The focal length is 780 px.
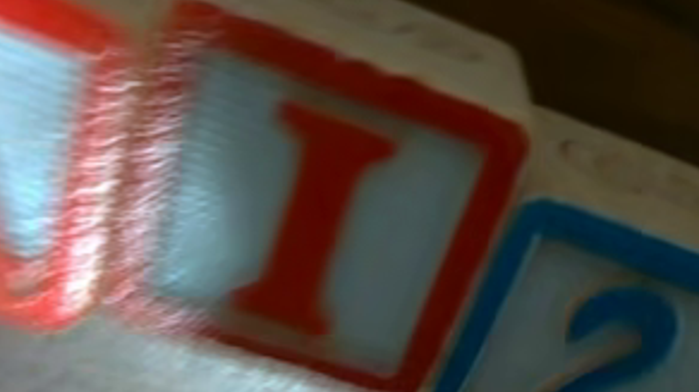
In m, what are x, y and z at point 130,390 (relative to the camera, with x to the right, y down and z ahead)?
(-0.029, 0.027, 0.110)

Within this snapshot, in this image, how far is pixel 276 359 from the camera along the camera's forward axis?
69 millimetres

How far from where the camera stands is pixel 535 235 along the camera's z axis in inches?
2.41

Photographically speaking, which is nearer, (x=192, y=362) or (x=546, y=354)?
(x=546, y=354)

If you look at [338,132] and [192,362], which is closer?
[338,132]

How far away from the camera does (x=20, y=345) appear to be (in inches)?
4.30

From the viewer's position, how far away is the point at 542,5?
0.274 ft

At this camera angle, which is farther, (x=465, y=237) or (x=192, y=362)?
(x=192, y=362)

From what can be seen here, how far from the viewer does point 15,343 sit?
0.109 meters

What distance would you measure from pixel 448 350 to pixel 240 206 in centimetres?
2.1

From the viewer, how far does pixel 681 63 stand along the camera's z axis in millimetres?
83

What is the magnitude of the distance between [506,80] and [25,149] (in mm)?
39

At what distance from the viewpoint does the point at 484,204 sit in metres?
0.061

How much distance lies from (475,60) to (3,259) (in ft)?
0.143

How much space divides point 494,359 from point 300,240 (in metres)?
0.020

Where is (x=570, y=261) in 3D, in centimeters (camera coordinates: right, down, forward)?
(1.8, 0.5, 6.2)

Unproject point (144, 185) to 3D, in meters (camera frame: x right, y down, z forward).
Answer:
(-0.016, -0.001, 0.064)

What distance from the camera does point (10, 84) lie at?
6.3cm

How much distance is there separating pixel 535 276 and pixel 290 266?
0.066ft

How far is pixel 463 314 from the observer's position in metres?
0.065

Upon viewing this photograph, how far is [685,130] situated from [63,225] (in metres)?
0.065
